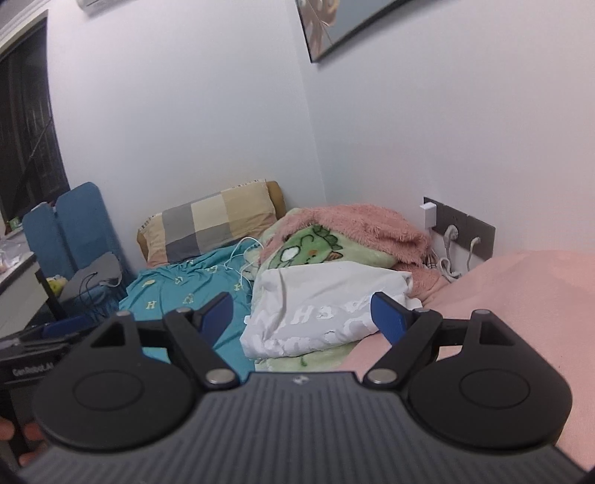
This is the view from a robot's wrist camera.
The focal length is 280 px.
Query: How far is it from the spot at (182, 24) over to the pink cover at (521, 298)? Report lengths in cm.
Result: 178.7 centimeters
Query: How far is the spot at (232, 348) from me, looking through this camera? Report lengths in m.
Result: 0.680 meters
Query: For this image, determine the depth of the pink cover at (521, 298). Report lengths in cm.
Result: 23.4 centimeters
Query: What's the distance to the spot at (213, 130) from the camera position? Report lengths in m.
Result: 1.386 meters
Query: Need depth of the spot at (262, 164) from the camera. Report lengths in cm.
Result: 150.8 centimeters
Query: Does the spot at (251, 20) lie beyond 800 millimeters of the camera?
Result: yes
